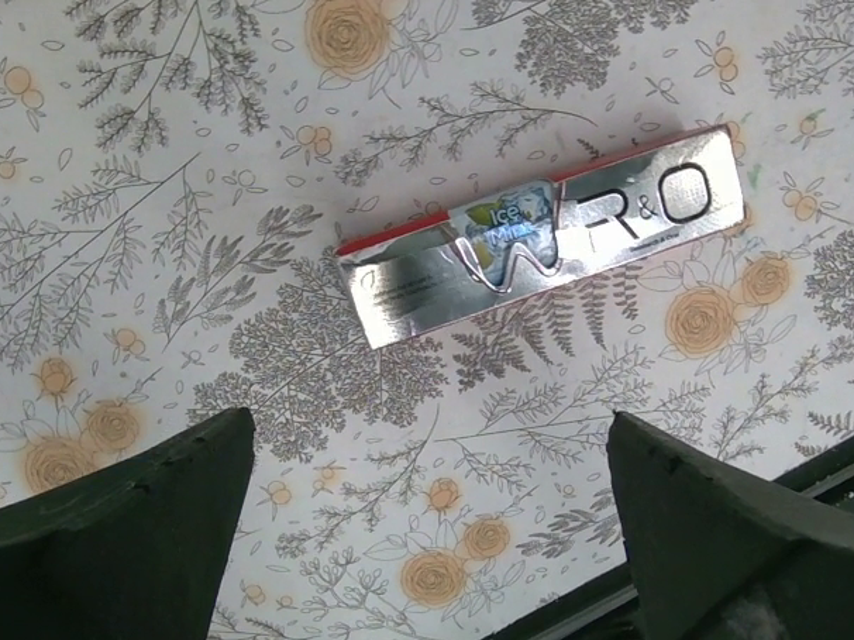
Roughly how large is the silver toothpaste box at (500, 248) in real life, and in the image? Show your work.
True size ≈ 18.4 cm
Edge pixels: (352, 299), (735, 169)
Size in the image = √((735 - 352)² + (299 - 169)²) = 404 px
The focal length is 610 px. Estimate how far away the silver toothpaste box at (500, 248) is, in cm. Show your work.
Depth = focal length × true size / size in the image = 610 × 18.4 / 404 = 27.8 cm
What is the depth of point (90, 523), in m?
0.080
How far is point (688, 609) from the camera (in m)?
0.101
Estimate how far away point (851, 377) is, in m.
0.348
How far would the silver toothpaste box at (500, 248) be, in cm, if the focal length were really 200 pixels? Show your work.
Depth = focal length × true size / size in the image = 200 × 18.4 / 404 = 9.1 cm
